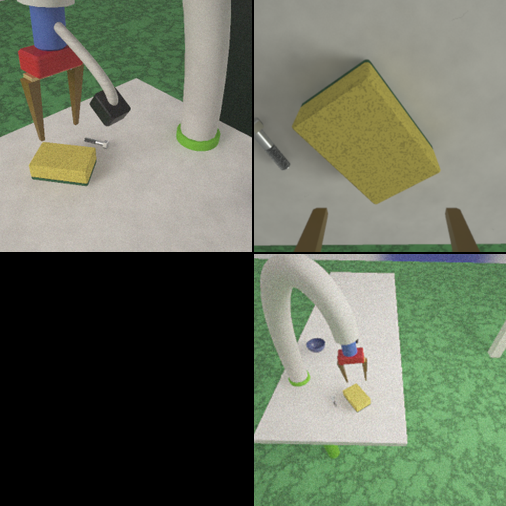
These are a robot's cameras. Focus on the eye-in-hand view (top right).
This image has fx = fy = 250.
Say which is nearer to the lens: the bolt near (264, 142) or the spot at pixel (445, 9). -> the spot at pixel (445, 9)
Find the depth of the sponge near (367, 134). Report lengths in inches. A rough figure will do. -> 7 in
Can you tell how far the spot at pixel (415, 46) is from the camera, in inches? A rough figure will do. -> 7 in
For my depth test, please say which of the spot at pixel (259, 46) and the spot at pixel (321, 202) is the farther object. -> the spot at pixel (321, 202)
Camera-to-spot at pixel (443, 124) range, in inches? A rough figure will do. -> 9 in
How far off is the spot at pixel (362, 100) from whoever took this picture, in inches? A rough figure will do. -> 7 in
Distance of the spot at pixel (415, 46) relative to the bolt near (264, 142), in inches? A rough figure will do. -> 6 in
What's the camera depth reading for the spot at pixel (403, 29), in inches? A rough figure will do. -> 7 in
